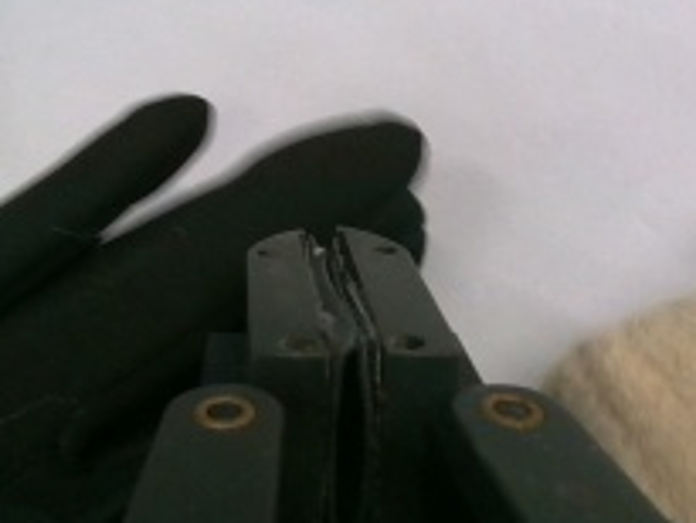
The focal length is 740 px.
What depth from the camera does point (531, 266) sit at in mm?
149

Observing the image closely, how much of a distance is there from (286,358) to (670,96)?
127 millimetres

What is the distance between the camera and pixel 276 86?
17.5 centimetres

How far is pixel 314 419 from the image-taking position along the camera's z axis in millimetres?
77

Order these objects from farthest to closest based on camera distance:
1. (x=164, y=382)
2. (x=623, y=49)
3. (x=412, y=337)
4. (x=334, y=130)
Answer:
(x=623, y=49) > (x=334, y=130) > (x=164, y=382) > (x=412, y=337)

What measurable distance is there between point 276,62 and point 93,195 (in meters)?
0.06

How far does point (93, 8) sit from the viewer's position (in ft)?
0.63

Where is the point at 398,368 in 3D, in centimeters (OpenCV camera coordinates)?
(0.5, 1.1, 7.7)

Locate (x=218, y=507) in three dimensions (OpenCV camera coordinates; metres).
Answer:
(-0.010, 0.019, 0.057)

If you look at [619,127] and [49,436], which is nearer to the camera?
[49,436]

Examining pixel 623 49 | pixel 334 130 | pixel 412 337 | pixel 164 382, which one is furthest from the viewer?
pixel 623 49

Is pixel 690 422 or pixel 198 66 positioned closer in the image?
pixel 690 422

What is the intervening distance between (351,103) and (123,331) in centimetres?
8.6

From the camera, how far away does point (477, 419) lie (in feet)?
0.23

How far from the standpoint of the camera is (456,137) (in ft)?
0.54

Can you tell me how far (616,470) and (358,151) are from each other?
0.301ft

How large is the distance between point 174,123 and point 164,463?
0.11 metres

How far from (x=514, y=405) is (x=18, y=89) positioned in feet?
0.51

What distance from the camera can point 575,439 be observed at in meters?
0.07

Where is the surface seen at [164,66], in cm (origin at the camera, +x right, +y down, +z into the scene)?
(-4.6, -4.9, 18.0)

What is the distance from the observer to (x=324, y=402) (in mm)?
77

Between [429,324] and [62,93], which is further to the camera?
[62,93]

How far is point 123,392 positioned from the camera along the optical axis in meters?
0.10
